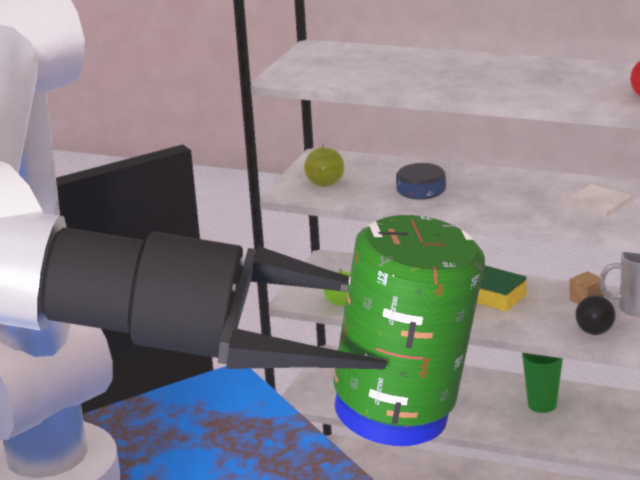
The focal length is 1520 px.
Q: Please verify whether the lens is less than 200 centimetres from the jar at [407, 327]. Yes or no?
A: Yes.
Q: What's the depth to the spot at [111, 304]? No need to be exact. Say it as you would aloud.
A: Ninety-two centimetres.
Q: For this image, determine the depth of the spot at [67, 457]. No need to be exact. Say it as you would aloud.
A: One hundred thirty-four centimetres.
